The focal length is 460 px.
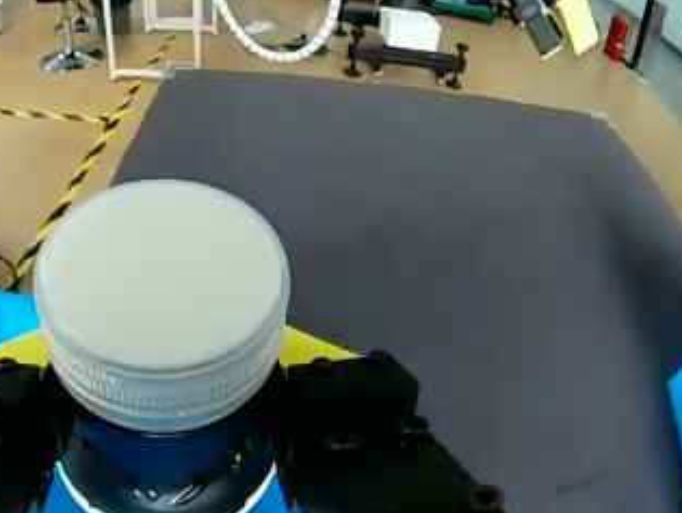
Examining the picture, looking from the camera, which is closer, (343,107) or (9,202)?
(343,107)

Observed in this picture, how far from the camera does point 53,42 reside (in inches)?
82.00

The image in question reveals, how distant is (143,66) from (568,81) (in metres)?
2.806

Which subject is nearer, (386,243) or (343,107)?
(386,243)

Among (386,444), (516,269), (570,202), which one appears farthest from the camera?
(570,202)

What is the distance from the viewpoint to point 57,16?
7.767ft

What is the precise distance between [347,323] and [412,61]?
2.226 m

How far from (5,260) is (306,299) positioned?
1.221 metres

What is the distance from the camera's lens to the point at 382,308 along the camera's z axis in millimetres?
327

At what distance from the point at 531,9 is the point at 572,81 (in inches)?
121.74

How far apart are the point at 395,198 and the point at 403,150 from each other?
0.261ft

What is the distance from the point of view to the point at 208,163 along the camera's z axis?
15.58 inches

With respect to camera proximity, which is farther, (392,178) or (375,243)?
(392,178)

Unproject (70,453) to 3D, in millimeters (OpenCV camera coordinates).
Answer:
(-58, 51, 89)

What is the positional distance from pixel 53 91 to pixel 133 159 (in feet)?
6.213

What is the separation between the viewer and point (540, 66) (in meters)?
2.894

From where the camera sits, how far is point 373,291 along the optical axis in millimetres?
336

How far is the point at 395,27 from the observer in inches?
86.20

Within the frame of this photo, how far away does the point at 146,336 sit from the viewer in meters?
0.063

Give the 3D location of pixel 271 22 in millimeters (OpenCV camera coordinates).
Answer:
(-389, -1505, 2678)

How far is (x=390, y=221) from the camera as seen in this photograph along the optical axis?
391mm

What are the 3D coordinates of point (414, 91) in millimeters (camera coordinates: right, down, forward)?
(104, -204, 566)

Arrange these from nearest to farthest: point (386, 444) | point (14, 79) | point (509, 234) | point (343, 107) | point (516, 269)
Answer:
1. point (386, 444)
2. point (516, 269)
3. point (509, 234)
4. point (343, 107)
5. point (14, 79)
